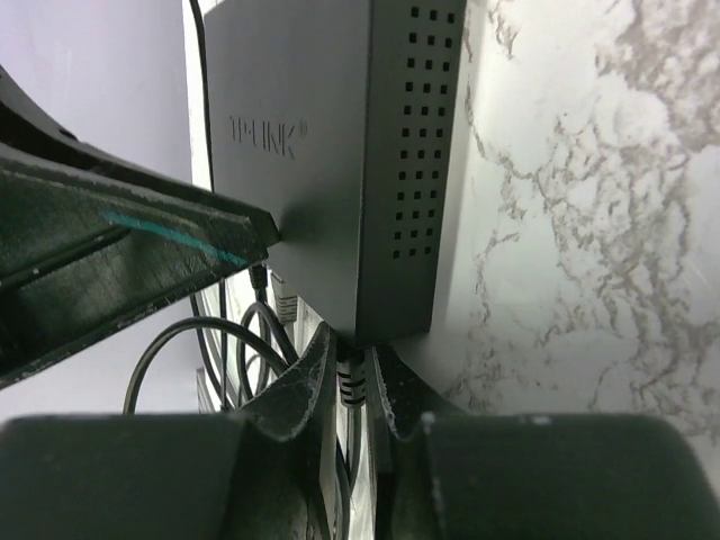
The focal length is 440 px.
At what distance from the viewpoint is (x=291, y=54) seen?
12.2 centimetres

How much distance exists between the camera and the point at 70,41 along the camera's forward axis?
0.384 m

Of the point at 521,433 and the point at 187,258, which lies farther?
the point at 187,258

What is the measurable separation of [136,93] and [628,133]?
46.5 cm

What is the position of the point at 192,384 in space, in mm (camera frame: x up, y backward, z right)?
(-161, -623, -235)

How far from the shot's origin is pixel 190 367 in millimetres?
608

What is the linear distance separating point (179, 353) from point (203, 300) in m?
0.162

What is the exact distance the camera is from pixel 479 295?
108 millimetres

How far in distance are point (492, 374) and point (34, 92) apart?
46.5 cm

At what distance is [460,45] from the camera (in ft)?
0.331

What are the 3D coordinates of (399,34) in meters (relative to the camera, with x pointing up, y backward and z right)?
(0.050, -0.093, 0.009)

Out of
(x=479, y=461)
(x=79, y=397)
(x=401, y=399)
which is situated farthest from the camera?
(x=79, y=397)

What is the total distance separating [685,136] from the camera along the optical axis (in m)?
0.066

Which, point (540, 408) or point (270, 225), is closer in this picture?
point (540, 408)

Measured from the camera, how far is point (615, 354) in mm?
80

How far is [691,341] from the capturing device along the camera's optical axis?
0.225ft

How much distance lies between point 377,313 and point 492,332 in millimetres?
30
